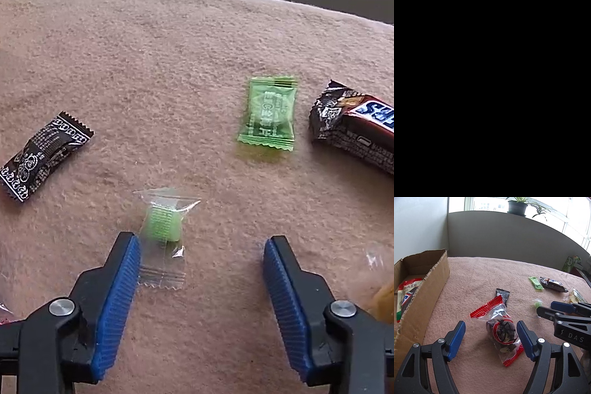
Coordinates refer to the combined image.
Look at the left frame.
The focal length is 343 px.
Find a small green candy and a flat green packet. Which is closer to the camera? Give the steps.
Small green candy: at (164, 227), depth ≈ 13.5 cm
Flat green packet: at (270, 114), depth ≈ 15.7 cm
Depths: 13.5 < 15.7
Answer: small green candy
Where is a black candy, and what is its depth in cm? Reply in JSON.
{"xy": [44, 158], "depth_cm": 15.1}
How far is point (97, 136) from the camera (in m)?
0.166
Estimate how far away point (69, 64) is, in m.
0.203
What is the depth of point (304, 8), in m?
0.214
